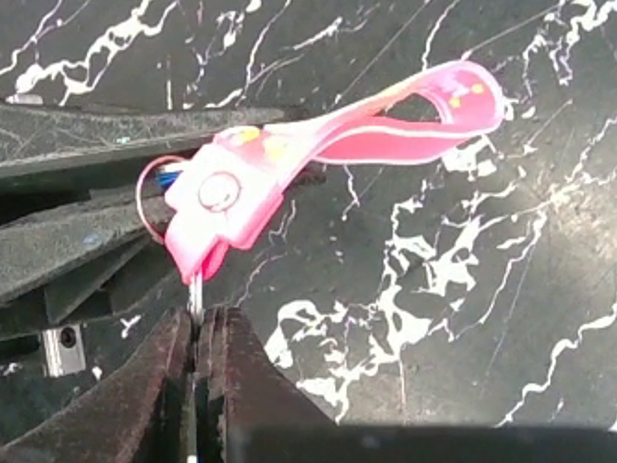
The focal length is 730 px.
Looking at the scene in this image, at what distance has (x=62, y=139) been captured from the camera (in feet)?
0.47

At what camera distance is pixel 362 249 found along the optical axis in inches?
14.09

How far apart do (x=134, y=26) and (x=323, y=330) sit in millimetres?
198

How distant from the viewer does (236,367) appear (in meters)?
0.10

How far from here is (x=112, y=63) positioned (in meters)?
0.41

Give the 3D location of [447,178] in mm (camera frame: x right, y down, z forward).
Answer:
(64, -25, 347)

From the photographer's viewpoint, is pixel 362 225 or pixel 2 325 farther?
pixel 362 225

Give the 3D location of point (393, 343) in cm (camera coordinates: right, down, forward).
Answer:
(4.0, 5.3, 35.2)

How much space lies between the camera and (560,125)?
1.094 ft

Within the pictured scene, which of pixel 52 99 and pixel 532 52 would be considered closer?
pixel 532 52

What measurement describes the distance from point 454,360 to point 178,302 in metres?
0.14

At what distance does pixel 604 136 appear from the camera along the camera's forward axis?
0.33 metres

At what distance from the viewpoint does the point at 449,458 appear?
0.03 meters

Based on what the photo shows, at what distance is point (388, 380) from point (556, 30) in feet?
0.58

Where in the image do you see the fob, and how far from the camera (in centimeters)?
(236, 202), 13.1 centimeters

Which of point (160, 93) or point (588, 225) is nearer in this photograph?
point (588, 225)

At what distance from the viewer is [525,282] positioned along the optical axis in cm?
33.5

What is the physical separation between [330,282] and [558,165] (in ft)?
0.38

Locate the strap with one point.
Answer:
(397, 119)
